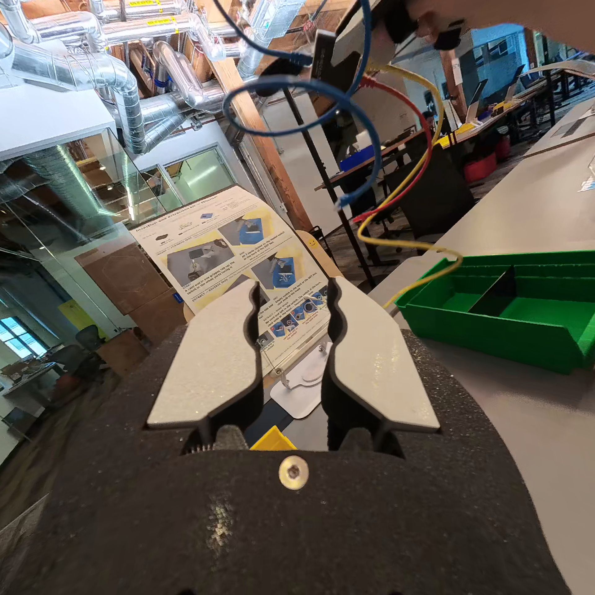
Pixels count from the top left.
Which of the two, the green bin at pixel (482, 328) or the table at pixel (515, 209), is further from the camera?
the table
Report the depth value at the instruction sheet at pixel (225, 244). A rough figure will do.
0.53 meters
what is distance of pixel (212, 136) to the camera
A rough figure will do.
3.87 meters
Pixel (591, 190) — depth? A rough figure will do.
0.84 meters
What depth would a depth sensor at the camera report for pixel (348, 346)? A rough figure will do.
0.08 meters
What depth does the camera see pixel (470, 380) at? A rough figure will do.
0.44 meters
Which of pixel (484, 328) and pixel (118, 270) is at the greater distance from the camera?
pixel (118, 270)
